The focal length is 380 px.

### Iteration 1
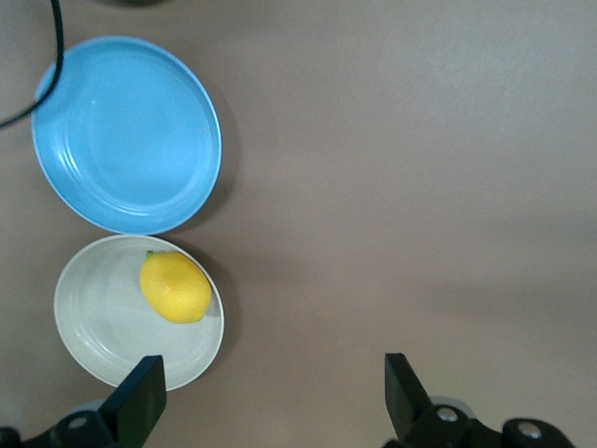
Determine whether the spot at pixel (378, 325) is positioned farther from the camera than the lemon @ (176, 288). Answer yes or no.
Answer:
yes
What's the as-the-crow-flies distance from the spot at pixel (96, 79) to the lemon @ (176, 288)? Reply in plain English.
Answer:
Straight-line distance, the spot at pixel (96, 79) to the lemon @ (176, 288): 224 mm.
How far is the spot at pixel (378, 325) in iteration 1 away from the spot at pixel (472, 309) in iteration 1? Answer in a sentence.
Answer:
The 3D distance between the spot at pixel (378, 325) in iteration 1 and the spot at pixel (472, 309) in iteration 1 comes to 108 mm.
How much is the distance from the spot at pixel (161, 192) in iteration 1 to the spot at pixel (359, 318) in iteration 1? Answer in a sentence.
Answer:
Measured in 3D, the distance from the spot at pixel (161, 192) in iteration 1 to the spot at pixel (359, 318) in iteration 1 is 264 mm.

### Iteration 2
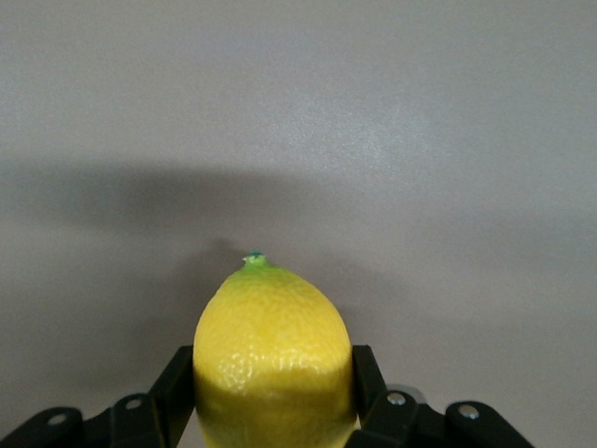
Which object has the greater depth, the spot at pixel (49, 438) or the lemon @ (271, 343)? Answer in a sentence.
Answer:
From the camera's viewpoint, the farther of the spot at pixel (49, 438) and the lemon @ (271, 343) is the lemon @ (271, 343).

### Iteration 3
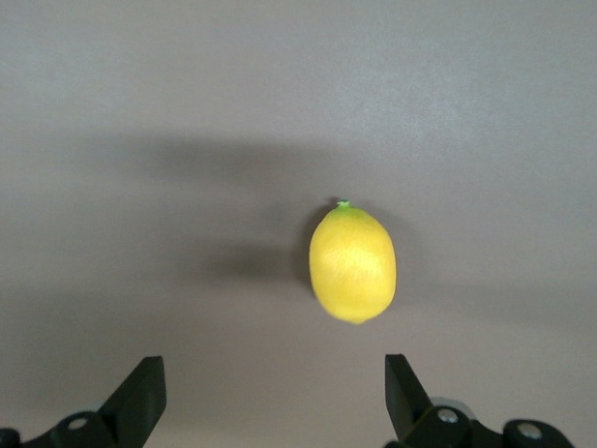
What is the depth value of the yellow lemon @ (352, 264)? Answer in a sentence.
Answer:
The yellow lemon @ (352, 264) has a depth from the camera of 233 mm.
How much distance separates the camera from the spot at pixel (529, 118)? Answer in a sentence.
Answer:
In camera coordinates, the spot at pixel (529, 118) has a depth of 254 mm.
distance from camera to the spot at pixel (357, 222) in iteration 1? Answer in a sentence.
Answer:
The camera sees the spot at pixel (357, 222) in iteration 1 at a depth of 405 mm.
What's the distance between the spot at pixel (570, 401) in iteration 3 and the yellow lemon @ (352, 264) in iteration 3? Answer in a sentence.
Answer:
In the real scene, the spot at pixel (570, 401) in iteration 3 and the yellow lemon @ (352, 264) in iteration 3 are separated by 237 mm, point to point.
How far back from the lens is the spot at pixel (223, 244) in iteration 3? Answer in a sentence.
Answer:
The camera sees the spot at pixel (223, 244) in iteration 3 at a depth of 293 mm.
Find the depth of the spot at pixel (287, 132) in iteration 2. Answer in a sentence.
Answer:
The spot at pixel (287, 132) in iteration 2 is at a depth of 182 mm.
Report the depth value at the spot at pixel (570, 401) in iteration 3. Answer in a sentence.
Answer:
Relative to the camera, the spot at pixel (570, 401) in iteration 3 sits at a depth of 305 mm.
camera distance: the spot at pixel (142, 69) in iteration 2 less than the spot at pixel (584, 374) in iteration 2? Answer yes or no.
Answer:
yes
